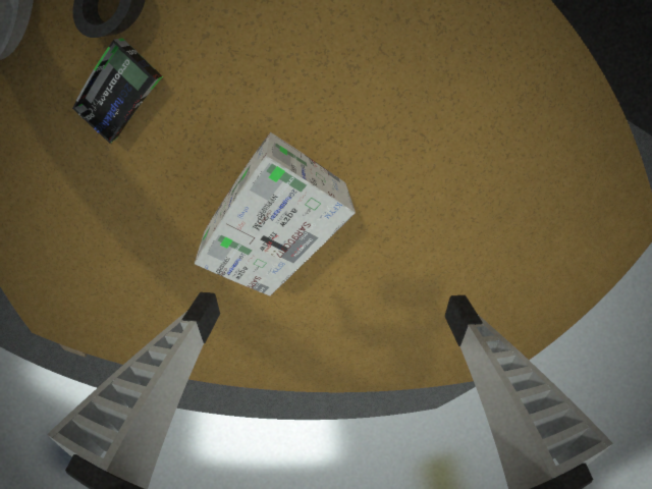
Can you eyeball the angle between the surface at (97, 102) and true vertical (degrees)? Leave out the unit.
90

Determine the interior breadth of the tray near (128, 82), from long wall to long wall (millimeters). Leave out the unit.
43

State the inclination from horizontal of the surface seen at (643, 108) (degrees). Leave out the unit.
90

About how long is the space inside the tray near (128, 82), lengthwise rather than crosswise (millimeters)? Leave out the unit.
60

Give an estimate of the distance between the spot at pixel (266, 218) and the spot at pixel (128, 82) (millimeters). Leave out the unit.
146

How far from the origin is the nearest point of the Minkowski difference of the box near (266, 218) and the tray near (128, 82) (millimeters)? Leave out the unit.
90

